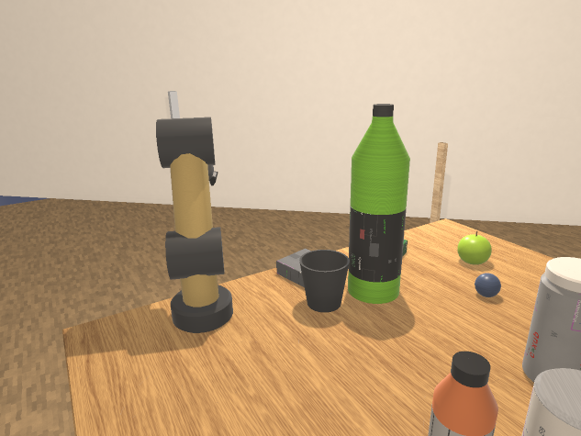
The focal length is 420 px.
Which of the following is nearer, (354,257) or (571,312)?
(571,312)

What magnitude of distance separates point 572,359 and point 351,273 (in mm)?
321

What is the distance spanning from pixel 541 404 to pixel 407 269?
0.45 metres

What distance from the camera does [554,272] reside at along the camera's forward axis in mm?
456

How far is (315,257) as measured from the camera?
69.0 centimetres

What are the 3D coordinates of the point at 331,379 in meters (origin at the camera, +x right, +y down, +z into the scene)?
(0.051, 0.203, 0.520)

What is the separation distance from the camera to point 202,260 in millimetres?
585

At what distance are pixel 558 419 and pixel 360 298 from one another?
1.222 ft

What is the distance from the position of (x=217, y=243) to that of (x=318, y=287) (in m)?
0.17

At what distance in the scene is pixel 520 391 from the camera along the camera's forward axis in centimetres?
49.3

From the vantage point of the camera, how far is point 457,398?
34.6 cm

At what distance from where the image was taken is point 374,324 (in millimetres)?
625

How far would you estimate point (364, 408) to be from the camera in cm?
47.6

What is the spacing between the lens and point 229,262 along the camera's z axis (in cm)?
286.7

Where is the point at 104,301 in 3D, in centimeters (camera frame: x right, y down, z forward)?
(-108.5, 48.8, 242.7)

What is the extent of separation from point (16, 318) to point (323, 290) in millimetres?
2298

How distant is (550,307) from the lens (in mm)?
462

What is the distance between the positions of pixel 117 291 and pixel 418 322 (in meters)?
2.29

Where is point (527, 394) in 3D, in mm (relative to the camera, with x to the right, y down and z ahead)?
(280, 209, 489)
